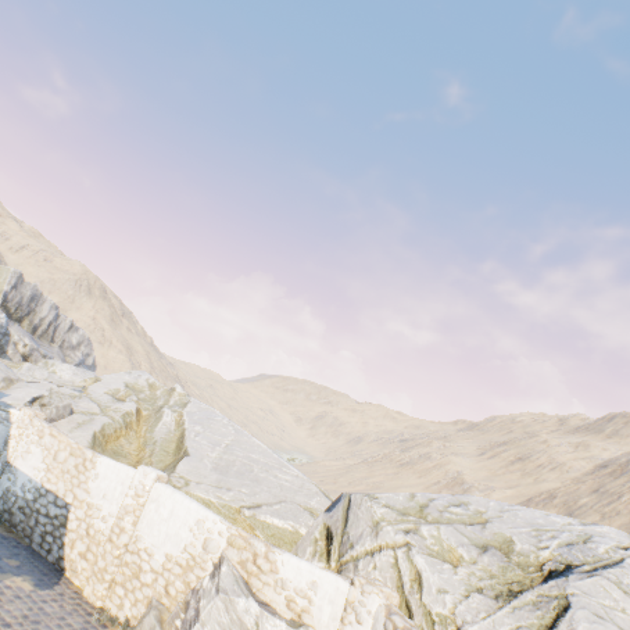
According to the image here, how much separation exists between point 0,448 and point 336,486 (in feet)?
206

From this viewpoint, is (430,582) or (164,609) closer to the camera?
(430,582)

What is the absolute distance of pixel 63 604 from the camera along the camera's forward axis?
32.1ft

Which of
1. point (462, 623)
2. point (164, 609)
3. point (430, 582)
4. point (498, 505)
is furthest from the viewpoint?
point (498, 505)

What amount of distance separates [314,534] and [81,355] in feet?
125

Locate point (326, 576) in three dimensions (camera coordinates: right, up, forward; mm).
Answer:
(182, -5120, 8703)

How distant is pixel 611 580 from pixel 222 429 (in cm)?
1414

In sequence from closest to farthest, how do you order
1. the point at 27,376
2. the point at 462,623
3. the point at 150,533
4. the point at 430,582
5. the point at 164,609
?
the point at 462,623, the point at 430,582, the point at 164,609, the point at 150,533, the point at 27,376

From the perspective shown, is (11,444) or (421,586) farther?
(11,444)

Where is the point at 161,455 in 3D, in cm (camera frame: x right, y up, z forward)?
(-618, -565, 1725)

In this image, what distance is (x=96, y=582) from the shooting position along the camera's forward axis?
417 inches

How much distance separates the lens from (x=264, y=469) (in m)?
16.1

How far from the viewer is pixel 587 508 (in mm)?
49032

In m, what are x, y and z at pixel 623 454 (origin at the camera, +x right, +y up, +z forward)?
(46.37, -21.34, 71.40)

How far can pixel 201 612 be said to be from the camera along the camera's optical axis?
8777 mm

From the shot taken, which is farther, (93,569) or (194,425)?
(194,425)

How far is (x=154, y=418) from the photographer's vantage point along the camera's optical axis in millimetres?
20592

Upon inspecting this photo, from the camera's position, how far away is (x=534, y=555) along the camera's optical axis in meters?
11.0

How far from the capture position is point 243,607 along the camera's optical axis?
8604mm

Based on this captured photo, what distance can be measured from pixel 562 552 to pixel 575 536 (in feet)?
5.63

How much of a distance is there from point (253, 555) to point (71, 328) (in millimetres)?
39168

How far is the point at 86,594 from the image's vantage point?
1054cm

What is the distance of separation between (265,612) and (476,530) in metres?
6.06
